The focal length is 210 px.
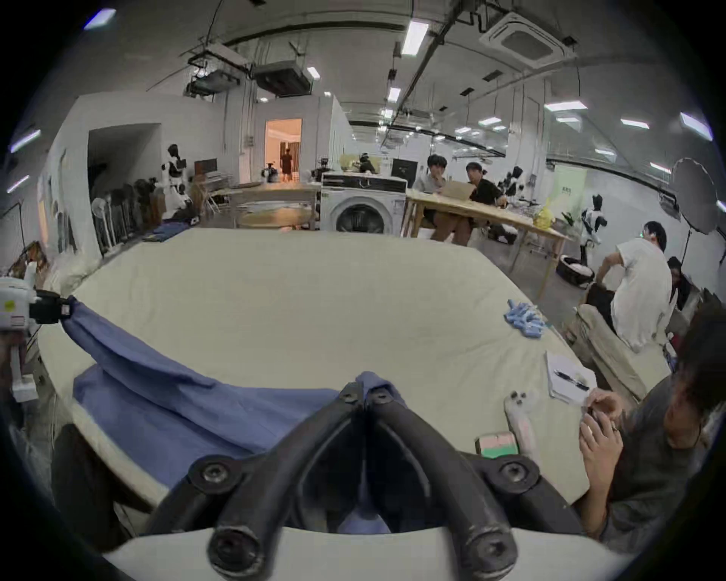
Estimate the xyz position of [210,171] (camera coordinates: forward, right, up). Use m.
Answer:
(3.919, -3.812, 2.966)

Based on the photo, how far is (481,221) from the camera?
2074 mm

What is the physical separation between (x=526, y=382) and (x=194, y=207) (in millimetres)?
4463

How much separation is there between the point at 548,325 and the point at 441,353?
0.458 meters

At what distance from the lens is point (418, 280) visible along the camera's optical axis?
685 mm

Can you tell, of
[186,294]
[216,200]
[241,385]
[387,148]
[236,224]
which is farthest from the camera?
[387,148]

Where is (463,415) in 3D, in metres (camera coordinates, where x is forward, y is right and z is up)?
(0.294, 0.167, -0.208)

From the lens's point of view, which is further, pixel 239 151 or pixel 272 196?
pixel 239 151

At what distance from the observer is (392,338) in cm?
44.5

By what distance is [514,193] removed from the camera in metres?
3.020

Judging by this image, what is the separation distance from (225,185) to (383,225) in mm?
5446

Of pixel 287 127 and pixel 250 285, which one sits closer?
pixel 250 285

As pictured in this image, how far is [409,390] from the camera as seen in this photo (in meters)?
0.338

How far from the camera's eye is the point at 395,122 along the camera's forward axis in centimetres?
588.0

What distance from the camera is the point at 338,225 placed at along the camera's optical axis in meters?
1.512

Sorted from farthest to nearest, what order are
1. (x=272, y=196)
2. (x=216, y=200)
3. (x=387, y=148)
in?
(x=387, y=148)
(x=216, y=200)
(x=272, y=196)

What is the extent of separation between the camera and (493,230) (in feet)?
11.225

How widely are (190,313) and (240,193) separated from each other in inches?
52.03

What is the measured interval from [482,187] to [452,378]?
251.4 cm

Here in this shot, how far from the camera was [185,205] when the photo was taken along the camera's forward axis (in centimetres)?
265.7

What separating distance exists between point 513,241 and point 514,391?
4.301 metres

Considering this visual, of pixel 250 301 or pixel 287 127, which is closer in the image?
pixel 250 301

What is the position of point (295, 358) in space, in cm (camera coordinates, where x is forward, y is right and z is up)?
(37.4, -12.5, -12.5)
